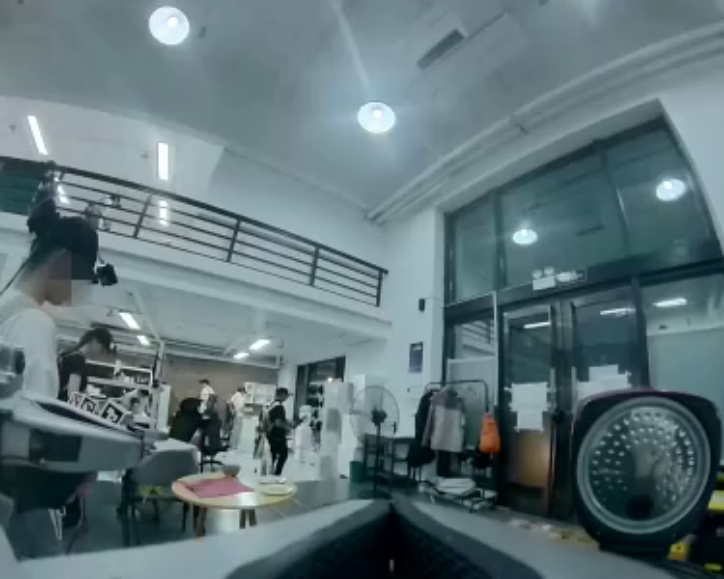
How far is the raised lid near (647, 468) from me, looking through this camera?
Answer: Roughly 268 mm.
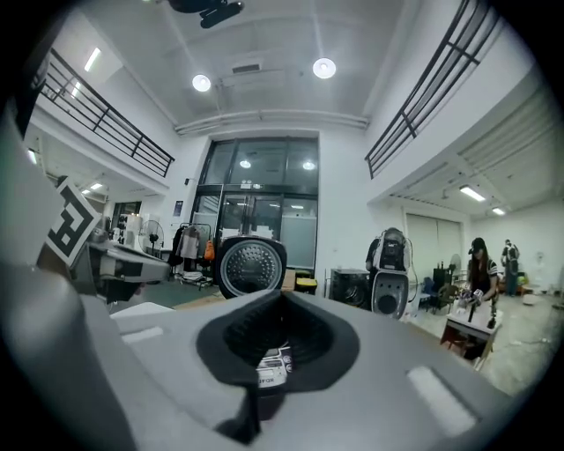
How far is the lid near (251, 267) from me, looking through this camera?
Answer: Roughly 479 mm.
